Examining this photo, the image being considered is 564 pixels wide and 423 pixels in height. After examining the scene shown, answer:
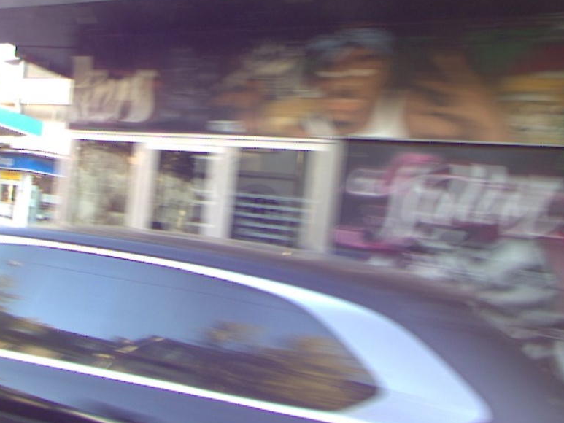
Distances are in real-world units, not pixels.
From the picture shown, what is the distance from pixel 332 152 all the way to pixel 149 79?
2312mm

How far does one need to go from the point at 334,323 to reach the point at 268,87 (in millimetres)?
5454

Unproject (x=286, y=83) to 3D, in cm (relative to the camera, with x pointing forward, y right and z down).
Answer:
(737, 2, -123)

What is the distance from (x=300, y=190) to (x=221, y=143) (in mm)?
6208

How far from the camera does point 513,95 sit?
666 centimetres

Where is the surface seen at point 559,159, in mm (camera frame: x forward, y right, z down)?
(6283, 2203, -394)

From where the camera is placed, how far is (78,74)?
8.40 m

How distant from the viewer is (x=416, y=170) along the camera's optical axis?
6770 millimetres

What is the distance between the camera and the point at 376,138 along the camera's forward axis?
6869 millimetres

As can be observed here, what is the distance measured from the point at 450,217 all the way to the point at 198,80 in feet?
10.0

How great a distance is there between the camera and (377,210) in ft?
22.4

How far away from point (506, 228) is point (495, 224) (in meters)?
0.09

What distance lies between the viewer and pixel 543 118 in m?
6.57

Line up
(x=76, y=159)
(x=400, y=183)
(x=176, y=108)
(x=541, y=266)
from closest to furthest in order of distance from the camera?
(x=541, y=266), (x=400, y=183), (x=176, y=108), (x=76, y=159)

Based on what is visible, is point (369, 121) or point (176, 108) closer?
point (369, 121)

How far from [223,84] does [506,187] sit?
3.01 m

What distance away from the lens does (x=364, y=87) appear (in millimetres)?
7192

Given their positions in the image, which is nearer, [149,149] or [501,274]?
[501,274]

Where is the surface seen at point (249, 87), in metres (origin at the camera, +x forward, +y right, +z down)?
(7.61, -0.36, -1.24)

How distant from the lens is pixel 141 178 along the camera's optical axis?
8.04m

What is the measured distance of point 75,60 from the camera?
855 cm

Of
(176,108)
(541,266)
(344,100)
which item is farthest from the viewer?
(176,108)

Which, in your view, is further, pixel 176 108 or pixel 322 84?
pixel 176 108
